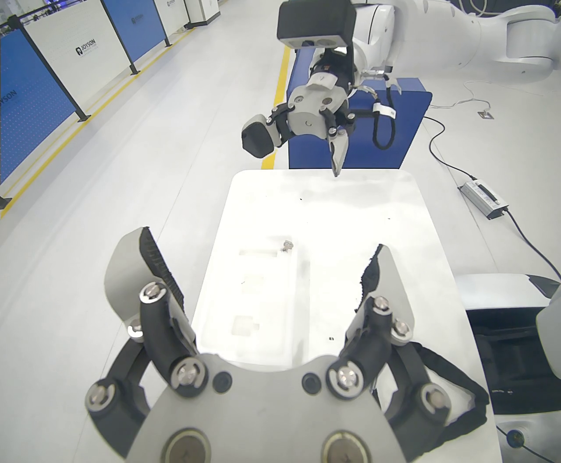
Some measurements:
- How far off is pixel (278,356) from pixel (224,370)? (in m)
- ~0.38 m
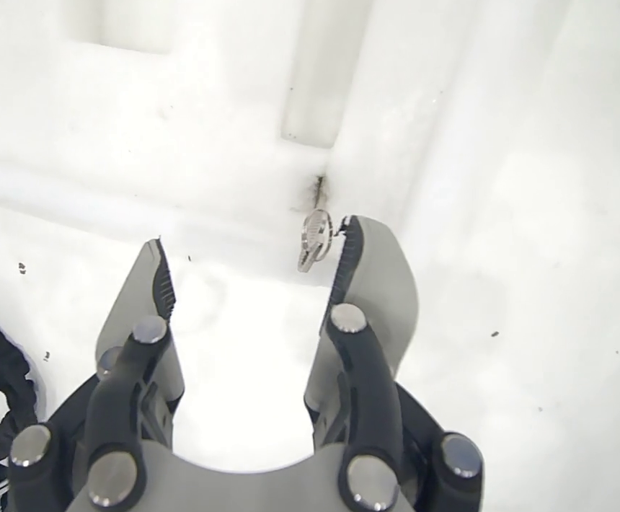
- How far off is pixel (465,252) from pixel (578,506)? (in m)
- ~0.22 m
